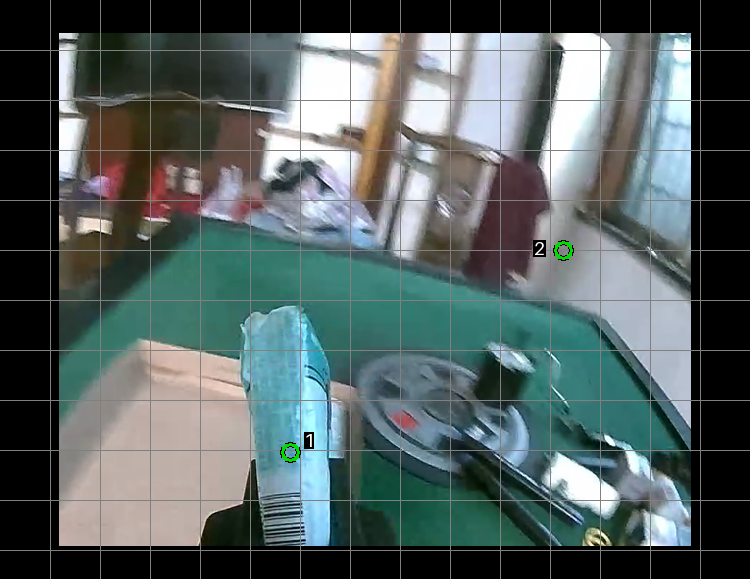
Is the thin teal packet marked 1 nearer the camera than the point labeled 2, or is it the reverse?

the thin teal packet marked 1

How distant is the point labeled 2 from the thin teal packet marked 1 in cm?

around 230 cm

